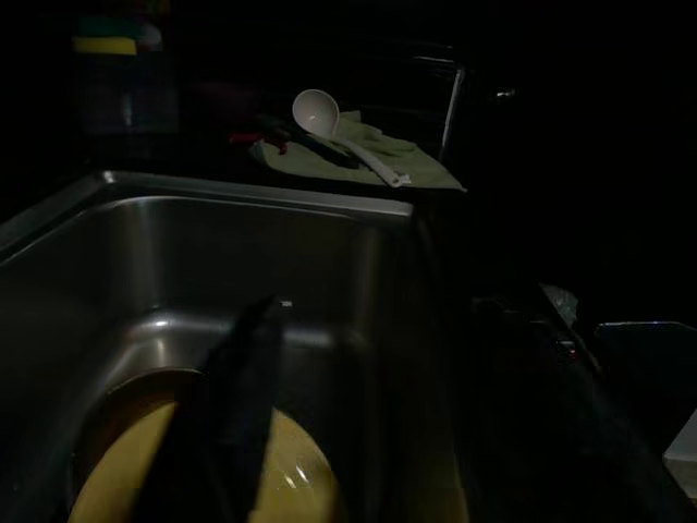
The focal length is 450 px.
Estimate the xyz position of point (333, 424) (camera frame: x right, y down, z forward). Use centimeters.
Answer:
(-1.7, 18.0, 47.9)

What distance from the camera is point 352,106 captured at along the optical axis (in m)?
0.740

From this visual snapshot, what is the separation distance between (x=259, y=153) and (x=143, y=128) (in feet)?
0.615

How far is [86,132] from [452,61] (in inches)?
21.62

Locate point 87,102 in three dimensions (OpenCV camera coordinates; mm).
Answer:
(-335, -197, 572)

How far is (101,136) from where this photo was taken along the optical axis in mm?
593

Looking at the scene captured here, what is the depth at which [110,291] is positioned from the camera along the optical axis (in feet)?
1.623

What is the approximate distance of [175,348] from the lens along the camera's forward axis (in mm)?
544

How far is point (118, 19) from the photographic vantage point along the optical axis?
0.583 metres

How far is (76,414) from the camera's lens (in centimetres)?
43.6

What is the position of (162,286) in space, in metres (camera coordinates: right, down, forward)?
(-0.228, 0.036, 0.546)

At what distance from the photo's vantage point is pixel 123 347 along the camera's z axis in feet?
1.693

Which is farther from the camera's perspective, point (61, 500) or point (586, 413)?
point (61, 500)

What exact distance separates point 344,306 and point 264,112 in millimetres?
357

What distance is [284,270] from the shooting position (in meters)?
0.555

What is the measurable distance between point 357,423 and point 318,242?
212 millimetres

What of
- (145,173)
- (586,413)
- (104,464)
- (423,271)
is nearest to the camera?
(586,413)

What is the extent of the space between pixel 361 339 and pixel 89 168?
0.377 m

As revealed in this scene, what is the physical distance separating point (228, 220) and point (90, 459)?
278mm

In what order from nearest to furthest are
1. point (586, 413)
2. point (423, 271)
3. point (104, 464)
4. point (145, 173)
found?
point (586, 413)
point (104, 464)
point (423, 271)
point (145, 173)

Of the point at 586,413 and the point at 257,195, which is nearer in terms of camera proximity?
the point at 586,413

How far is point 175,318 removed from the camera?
56.1 cm

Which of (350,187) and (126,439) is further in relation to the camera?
(350,187)
